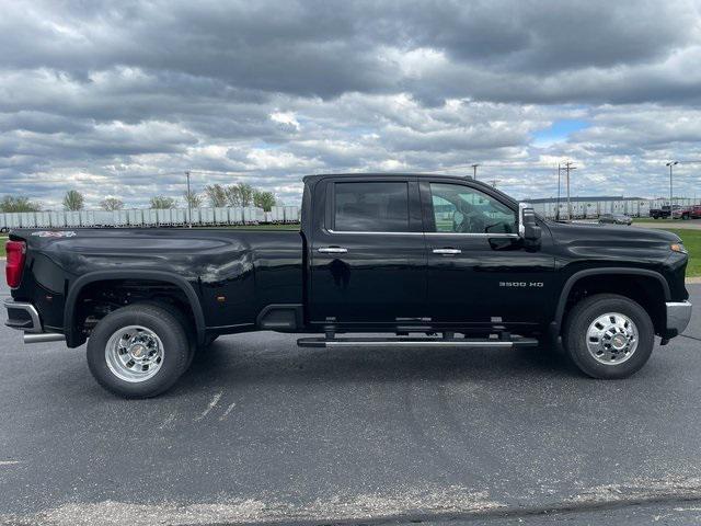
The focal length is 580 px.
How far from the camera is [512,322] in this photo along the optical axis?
536 cm

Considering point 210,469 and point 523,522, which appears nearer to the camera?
point 523,522

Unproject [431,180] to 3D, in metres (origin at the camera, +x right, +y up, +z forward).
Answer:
(0.75, 0.77, 5.42)

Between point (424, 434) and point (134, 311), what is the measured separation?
267 centimetres

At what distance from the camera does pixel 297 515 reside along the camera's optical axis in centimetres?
314

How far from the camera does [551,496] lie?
3299 millimetres

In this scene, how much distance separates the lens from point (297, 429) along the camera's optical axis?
4359 mm

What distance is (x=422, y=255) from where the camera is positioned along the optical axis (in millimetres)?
5191

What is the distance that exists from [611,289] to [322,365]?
2997 mm

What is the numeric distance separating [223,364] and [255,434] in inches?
84.0

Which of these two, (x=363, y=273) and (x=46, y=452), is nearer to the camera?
(x=46, y=452)

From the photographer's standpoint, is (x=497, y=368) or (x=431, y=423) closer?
(x=431, y=423)

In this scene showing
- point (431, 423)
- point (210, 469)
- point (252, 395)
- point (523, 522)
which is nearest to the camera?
point (523, 522)

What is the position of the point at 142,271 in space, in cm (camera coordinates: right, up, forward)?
(-177, -7, 495)

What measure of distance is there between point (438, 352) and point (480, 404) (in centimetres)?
189

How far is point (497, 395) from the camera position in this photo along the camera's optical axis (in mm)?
5090

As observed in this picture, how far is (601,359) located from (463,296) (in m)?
1.44

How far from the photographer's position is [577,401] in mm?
4875

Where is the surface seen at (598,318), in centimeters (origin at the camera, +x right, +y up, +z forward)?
(228, -51, 535)

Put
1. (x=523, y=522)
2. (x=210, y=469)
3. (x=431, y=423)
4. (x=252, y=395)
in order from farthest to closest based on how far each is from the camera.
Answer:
1. (x=252, y=395)
2. (x=431, y=423)
3. (x=210, y=469)
4. (x=523, y=522)

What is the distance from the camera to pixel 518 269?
206 inches

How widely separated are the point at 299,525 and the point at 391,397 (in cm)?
211

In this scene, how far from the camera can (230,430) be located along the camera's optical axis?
4.36 m
